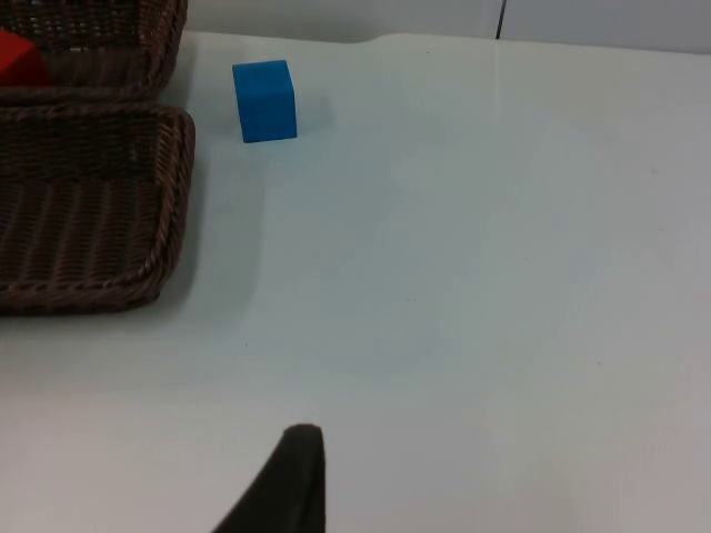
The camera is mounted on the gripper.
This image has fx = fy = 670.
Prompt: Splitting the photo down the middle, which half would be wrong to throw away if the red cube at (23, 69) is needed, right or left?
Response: left

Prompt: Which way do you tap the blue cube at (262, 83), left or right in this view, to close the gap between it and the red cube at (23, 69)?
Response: left

